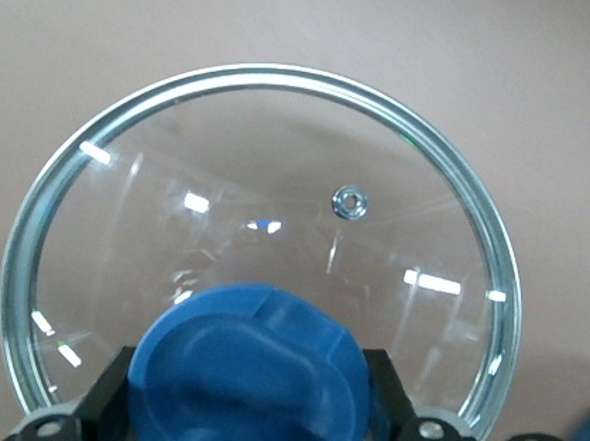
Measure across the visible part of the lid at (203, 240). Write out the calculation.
True size ≈ 17.1 cm
Opposite edges: (13, 229), (513, 260)
Size in pixels = √((513 − 13)² + (260 − 229)²) = 501 px
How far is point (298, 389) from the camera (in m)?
0.131
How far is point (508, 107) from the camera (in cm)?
37.0
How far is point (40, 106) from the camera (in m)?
0.394
